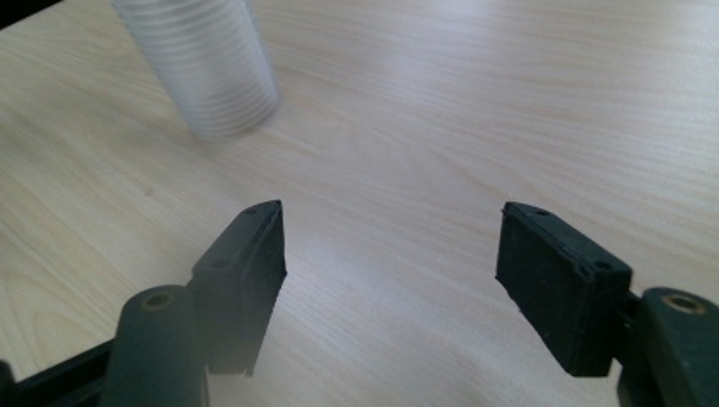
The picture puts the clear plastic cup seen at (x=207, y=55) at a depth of 20.5cm.
